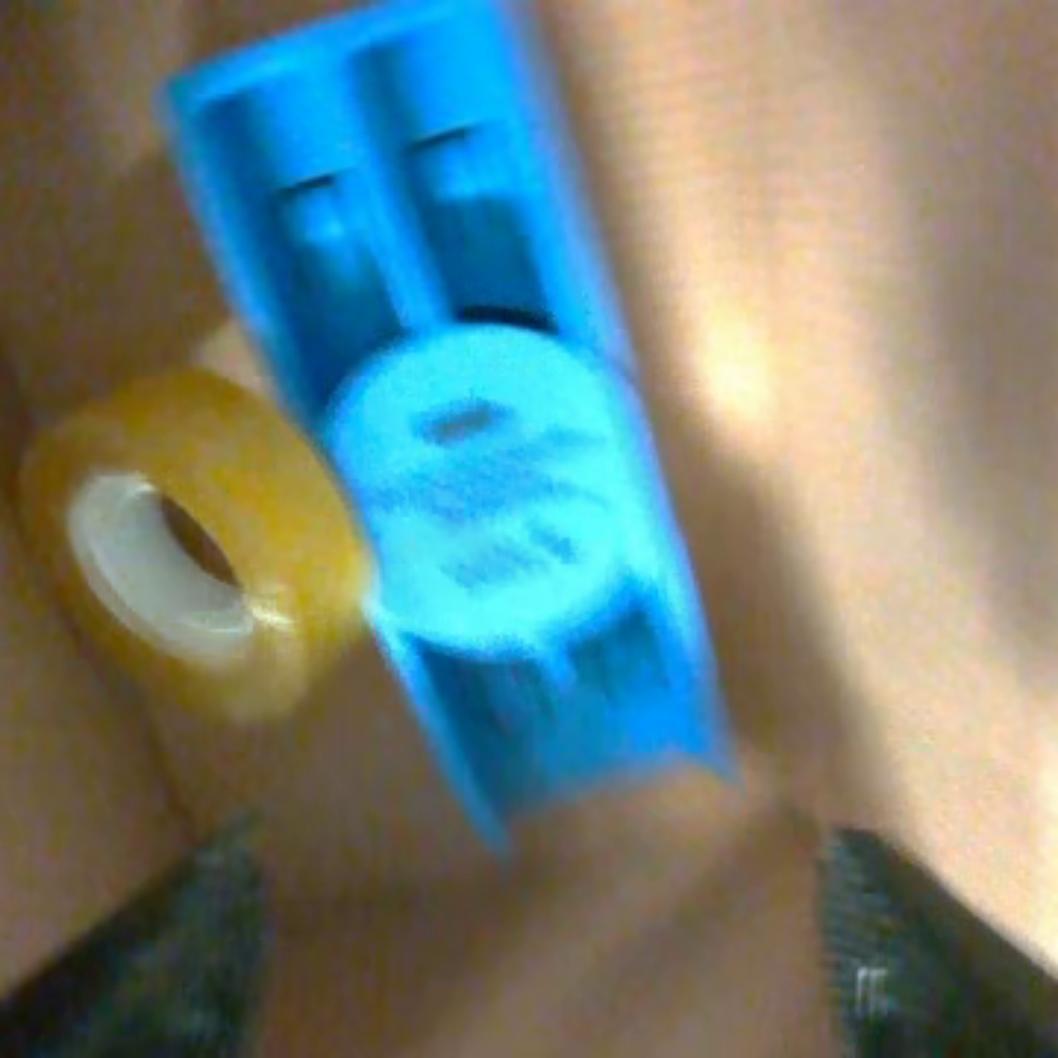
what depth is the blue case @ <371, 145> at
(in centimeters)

Approximately 14.8 cm.

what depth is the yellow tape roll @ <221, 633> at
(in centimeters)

Approximately 16.3 cm.

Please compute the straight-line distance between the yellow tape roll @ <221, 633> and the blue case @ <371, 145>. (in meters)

My estimate is 0.084 m.

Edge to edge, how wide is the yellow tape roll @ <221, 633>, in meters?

It's about 0.057 m across.

